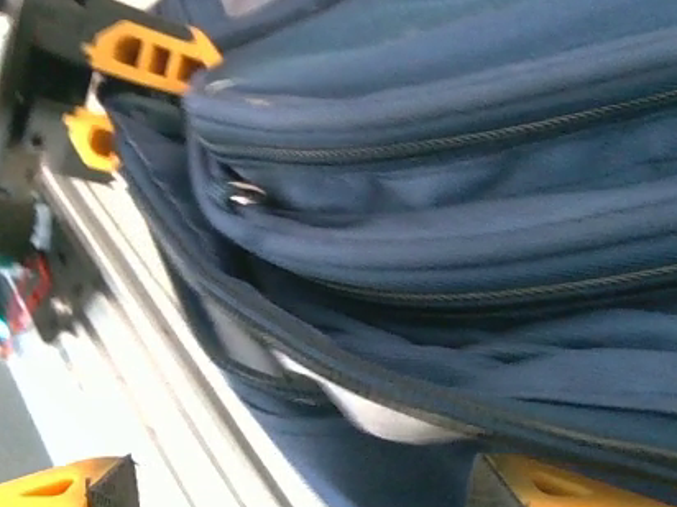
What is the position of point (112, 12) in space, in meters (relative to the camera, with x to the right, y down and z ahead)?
(-0.081, -0.086, 0.224)

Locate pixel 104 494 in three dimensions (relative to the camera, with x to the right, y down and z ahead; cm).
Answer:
(-2.9, 3.0, 7.8)

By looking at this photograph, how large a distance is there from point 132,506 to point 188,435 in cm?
32.5

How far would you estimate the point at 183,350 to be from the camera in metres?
0.416

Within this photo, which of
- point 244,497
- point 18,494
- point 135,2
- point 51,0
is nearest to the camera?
point 18,494

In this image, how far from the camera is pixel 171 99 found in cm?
23.5

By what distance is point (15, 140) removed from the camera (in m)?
0.222

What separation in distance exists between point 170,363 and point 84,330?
0.095 metres

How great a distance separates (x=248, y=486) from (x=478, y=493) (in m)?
0.304

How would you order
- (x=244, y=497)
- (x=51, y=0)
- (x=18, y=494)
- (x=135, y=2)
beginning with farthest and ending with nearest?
(x=135, y=2), (x=244, y=497), (x=51, y=0), (x=18, y=494)

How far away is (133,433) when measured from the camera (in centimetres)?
42.6

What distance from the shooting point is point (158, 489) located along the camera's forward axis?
0.404m

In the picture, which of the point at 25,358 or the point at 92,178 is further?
the point at 25,358

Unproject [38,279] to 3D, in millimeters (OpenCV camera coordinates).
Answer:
(-237, 21, 494)

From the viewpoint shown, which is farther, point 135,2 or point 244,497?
point 135,2

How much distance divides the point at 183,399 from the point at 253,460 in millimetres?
69

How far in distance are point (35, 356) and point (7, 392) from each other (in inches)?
1.83

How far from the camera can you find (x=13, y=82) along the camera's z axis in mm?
217

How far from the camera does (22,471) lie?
0.482 metres

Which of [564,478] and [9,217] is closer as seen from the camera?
[564,478]

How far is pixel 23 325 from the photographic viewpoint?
505 mm

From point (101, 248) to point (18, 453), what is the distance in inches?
6.97

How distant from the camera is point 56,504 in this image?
0.238 feet
